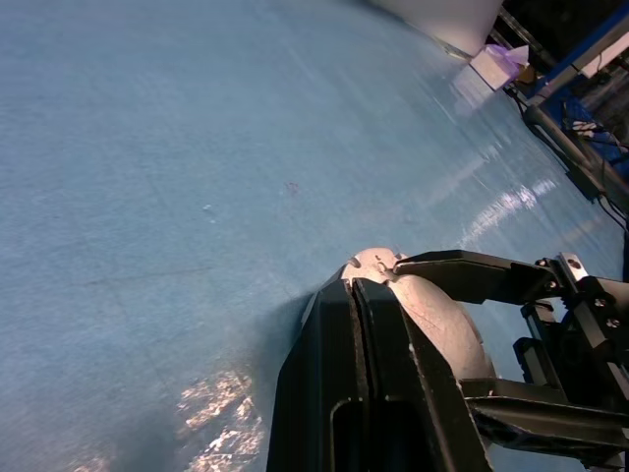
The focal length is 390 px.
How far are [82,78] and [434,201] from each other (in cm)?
27.8

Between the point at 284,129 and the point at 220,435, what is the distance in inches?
7.69

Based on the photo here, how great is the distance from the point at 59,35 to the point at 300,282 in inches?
6.79

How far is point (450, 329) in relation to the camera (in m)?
0.153

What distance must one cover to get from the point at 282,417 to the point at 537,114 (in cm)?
89.0

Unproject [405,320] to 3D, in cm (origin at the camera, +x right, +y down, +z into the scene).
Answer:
(1.8, 1.6, 7.6)

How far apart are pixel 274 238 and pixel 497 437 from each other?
13.0 centimetres

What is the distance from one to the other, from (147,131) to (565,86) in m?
0.937

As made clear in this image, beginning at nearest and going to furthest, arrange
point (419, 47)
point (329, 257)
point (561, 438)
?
point (561, 438) → point (329, 257) → point (419, 47)

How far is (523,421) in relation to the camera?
128 millimetres

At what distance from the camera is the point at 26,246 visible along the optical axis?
13.0 centimetres

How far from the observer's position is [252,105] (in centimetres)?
25.7

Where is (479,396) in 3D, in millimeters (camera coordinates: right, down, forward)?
(55, 53, 128)

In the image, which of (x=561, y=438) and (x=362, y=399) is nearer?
(x=362, y=399)

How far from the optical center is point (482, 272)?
7.15 inches

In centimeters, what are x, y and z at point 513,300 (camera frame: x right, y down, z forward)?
(10.0, 3.1, 19.4)

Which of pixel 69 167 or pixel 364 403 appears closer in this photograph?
pixel 364 403

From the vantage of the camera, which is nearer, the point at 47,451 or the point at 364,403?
the point at 364,403

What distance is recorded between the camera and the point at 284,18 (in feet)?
1.230

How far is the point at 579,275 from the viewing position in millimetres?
177

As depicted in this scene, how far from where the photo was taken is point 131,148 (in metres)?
0.179

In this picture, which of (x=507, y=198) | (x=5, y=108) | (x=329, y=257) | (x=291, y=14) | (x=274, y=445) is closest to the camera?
(x=274, y=445)

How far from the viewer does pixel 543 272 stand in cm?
18.2
